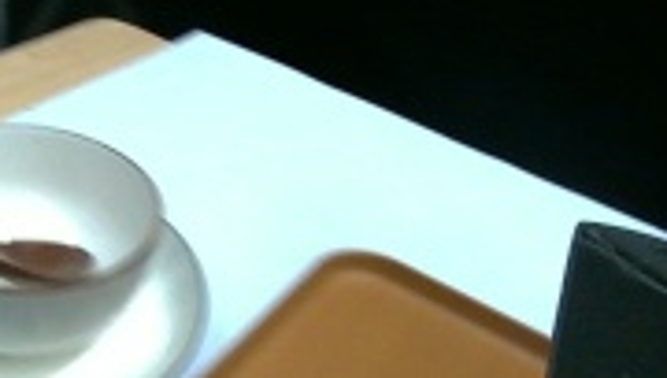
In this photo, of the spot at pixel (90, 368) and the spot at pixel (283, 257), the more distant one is the spot at pixel (283, 257).
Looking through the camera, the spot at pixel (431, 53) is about 119.8 cm away.
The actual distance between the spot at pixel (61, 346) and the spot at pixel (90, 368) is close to 3.0 cm.
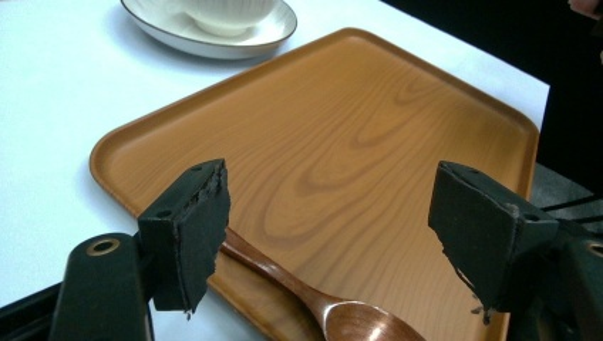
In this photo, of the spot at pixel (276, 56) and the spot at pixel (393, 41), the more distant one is the spot at pixel (393, 41).
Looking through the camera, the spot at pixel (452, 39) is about 52.1 cm away.
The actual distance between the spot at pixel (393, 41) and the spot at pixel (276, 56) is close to 20.2 cm.
